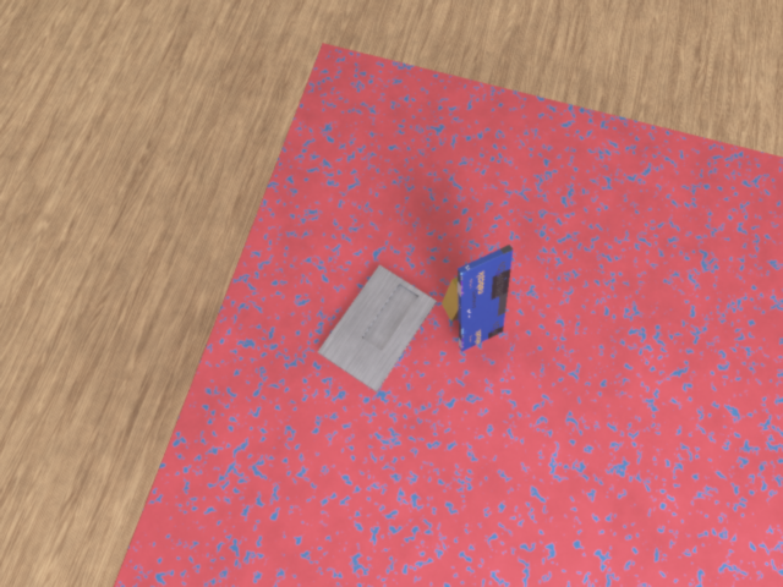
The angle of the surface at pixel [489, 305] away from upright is 19 deg.
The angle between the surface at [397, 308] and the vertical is 90 deg.
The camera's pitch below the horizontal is 74 deg.
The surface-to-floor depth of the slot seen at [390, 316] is 0.008 m.
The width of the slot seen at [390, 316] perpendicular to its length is 0.035 m.
